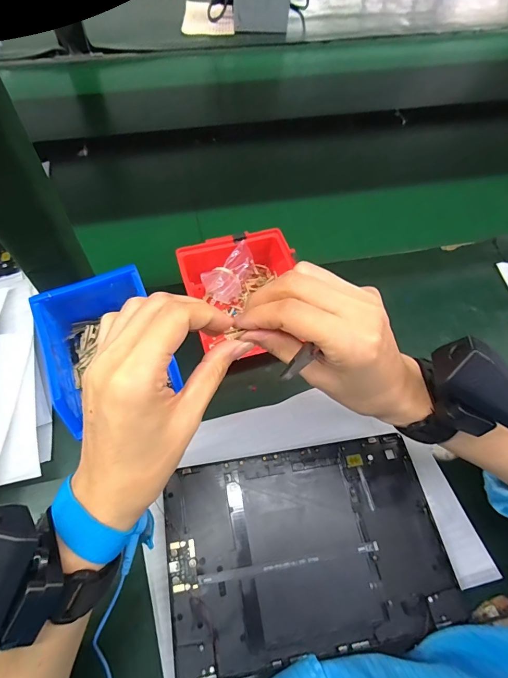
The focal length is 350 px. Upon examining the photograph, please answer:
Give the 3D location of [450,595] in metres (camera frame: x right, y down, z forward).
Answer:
(0.162, 0.213, 0.297)

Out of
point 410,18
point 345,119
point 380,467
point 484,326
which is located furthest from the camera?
point 410,18

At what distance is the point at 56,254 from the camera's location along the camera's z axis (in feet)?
1.001

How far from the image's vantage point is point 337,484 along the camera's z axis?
332 millimetres

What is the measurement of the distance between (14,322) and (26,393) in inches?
3.31

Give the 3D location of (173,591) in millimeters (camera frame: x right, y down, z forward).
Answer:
(-66, 207, 279)

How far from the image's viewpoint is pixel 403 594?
0.969 ft

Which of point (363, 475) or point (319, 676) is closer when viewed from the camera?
point (319, 676)

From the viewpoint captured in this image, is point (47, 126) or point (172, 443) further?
point (47, 126)

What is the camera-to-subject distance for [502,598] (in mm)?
305

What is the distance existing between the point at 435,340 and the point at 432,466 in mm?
148

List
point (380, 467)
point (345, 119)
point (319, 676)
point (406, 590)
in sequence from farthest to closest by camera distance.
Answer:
1. point (345, 119)
2. point (380, 467)
3. point (406, 590)
4. point (319, 676)

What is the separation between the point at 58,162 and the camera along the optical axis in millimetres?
562

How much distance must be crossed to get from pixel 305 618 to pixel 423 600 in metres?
0.100

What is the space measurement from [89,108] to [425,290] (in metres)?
0.833

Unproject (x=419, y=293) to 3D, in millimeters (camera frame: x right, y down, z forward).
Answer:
(203, -55, 451)

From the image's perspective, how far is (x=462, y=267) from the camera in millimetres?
483

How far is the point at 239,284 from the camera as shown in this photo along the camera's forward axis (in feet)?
1.341

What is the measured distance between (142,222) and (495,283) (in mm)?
509

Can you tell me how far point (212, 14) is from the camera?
852 millimetres

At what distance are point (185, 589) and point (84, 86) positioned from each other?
3.157 feet

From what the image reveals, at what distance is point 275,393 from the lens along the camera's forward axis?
327 millimetres

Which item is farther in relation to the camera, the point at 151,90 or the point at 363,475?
the point at 151,90
